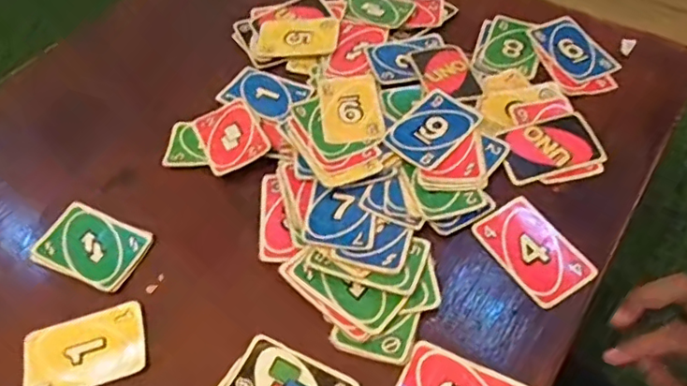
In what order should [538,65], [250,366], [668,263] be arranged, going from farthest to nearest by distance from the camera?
[668,263] > [538,65] > [250,366]

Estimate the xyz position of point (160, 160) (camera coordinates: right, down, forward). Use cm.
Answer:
(-16.4, -2.9, 49.0)

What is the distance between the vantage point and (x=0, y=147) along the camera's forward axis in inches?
21.09

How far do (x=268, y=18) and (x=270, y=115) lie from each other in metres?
0.14

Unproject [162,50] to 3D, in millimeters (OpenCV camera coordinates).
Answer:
(-228, -180, 688)

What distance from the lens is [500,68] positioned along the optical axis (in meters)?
0.52

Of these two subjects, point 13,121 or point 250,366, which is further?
point 13,121

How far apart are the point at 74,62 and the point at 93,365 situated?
1.067ft

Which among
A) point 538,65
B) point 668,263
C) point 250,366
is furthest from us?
point 668,263

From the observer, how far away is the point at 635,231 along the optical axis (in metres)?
0.74

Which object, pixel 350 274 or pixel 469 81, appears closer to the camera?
pixel 350 274

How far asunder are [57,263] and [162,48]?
1.148ft

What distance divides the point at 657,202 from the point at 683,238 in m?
0.06

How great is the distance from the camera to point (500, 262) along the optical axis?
41.4cm

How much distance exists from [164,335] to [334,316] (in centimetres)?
12.6

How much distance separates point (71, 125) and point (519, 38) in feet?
1.52

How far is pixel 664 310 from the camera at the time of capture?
1.190 ft

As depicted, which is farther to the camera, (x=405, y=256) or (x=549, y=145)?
(x=549, y=145)

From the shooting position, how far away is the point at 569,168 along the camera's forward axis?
1.484 feet

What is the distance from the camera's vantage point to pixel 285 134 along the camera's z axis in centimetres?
48.4

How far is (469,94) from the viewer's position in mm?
500

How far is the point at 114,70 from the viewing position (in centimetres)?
68.0

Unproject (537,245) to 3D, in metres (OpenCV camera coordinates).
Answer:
(0.149, 0.041, 0.419)
